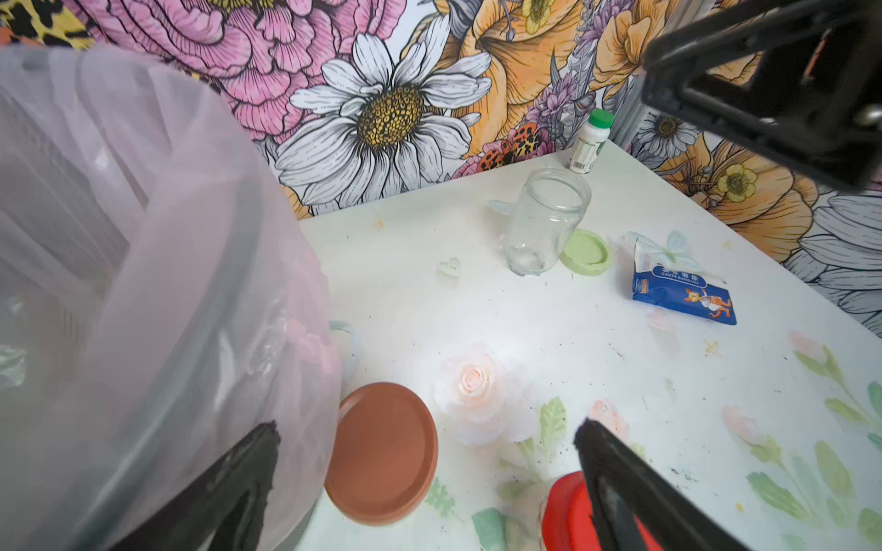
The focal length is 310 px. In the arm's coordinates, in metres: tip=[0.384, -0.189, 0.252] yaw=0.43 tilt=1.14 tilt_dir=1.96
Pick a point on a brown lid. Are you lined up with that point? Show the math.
Brown lid: at (384, 460)
Going straight down, the gripper lands at: (415, 487)
Error right in the picture ≈ -0.021 m
Error up in the picture ≈ 0.013 m
Picture right, in the arm's axes = (cos(yaw), sin(yaw)) = (cos(0.43), sin(0.43)) = (0.909, 0.417)
Picture up, in the arm's axes = (-sin(yaw), cos(yaw)) = (-0.417, 0.909)
Move = error right · picture right + error up · picture up = -0.021 · (0.909, 0.417) + 0.013 · (-0.417, 0.909) = (-0.025, 0.003) m
Goal = tip + move = (0.384, -0.189) + (-0.025, 0.003) = (0.359, -0.186) m
Length of the move = √((-0.025)² + 0.003²) = 0.025 m
Lined up (within 0.02 m)? 0.025 ≥ 0.02, so no
